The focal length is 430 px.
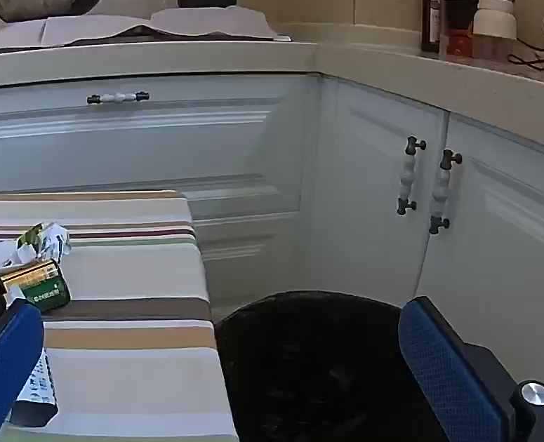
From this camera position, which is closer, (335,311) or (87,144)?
(335,311)

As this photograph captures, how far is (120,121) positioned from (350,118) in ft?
1.457

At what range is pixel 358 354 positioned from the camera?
1.546ft

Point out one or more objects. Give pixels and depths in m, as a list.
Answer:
- wok (46, 0): 0.787 m
- black-lined bin (334, 417): 0.482 m

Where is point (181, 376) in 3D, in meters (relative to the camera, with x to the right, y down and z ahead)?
(-0.055, 0.099, 0.258)

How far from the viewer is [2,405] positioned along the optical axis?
0.078 meters

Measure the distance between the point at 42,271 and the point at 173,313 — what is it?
0.376 feet

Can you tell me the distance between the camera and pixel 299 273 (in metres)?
1.085

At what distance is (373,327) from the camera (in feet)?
1.508

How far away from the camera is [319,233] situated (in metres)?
0.987

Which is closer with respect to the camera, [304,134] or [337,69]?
[337,69]

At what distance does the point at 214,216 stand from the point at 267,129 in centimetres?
22.3

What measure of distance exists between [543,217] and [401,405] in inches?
10.07

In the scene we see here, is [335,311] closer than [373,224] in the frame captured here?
Yes

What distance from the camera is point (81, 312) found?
304 mm

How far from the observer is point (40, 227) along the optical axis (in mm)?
347

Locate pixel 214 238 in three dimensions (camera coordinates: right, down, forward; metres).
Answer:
(-0.129, 0.039, 0.969)

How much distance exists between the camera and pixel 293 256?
1058 mm
